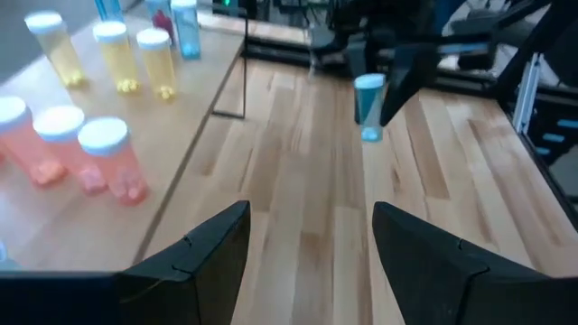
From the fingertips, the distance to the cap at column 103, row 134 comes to 5.5 inches.
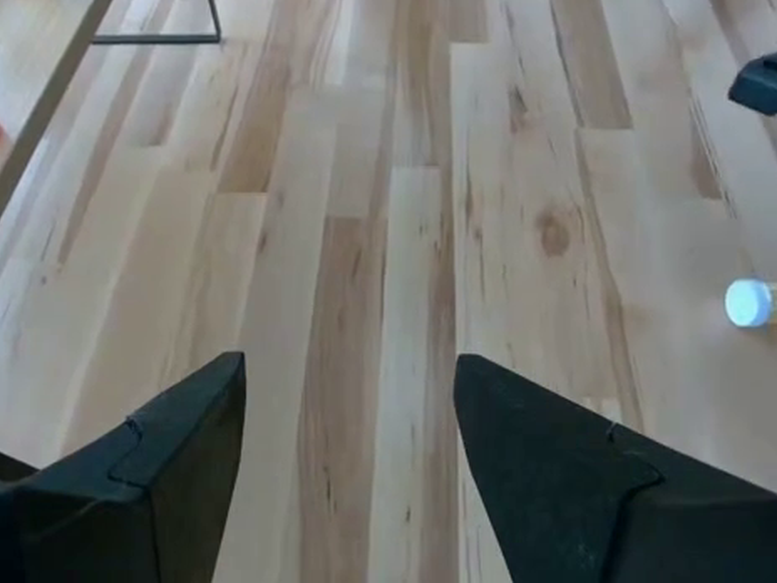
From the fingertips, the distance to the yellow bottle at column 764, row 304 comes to 11.8 inches.
